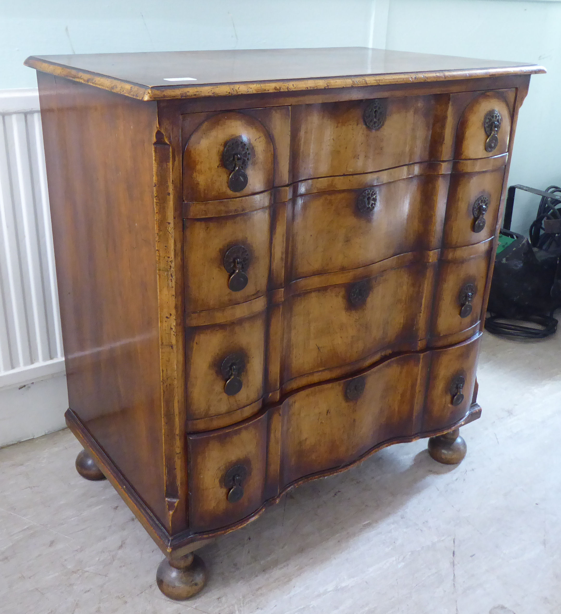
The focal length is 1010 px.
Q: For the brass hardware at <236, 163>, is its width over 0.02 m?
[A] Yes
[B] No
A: [A]
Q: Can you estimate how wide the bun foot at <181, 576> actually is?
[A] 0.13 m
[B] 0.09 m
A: [B]
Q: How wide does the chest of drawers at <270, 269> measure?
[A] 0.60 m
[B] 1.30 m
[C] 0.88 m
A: [C]
